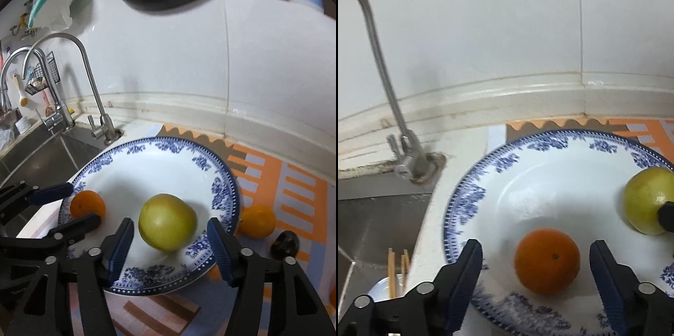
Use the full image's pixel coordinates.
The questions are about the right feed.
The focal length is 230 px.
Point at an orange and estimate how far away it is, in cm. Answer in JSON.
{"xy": [546, 261], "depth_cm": 12.2}
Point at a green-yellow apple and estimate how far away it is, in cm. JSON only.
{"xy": [651, 199], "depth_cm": 14.1}
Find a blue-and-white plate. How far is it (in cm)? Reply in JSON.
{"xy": [561, 164], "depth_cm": 22.8}
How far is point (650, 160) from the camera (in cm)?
21.2
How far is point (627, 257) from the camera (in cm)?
14.9
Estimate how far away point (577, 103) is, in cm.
29.7
